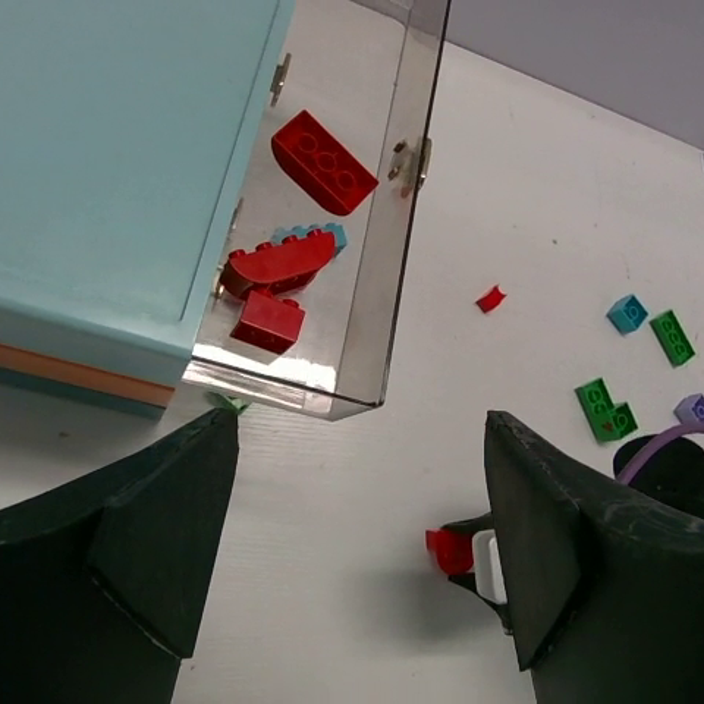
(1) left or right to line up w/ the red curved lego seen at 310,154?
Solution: left
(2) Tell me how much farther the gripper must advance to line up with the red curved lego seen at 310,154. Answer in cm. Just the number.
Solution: 23.3
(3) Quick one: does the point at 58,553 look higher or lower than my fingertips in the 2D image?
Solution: lower
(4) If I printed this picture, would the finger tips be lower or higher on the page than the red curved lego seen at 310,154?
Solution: lower
